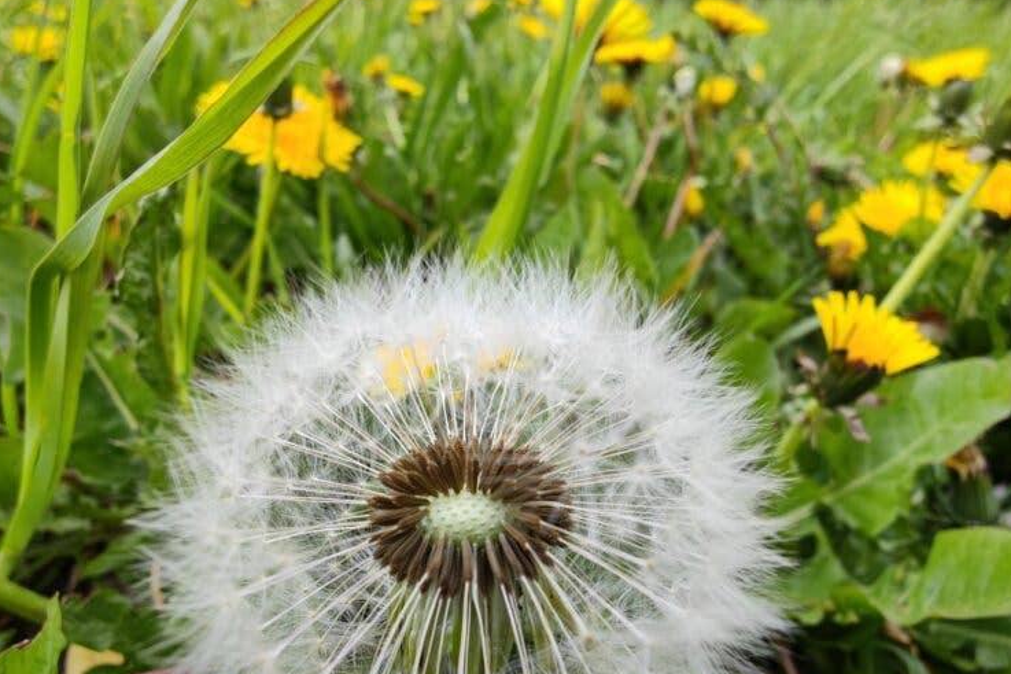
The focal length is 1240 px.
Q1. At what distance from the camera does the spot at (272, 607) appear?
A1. 99 mm

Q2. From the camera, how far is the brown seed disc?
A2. 98 mm

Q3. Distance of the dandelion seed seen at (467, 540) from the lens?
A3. 95 mm

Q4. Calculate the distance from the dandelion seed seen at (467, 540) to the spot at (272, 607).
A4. 17 mm

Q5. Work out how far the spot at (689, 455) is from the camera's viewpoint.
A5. 105 mm

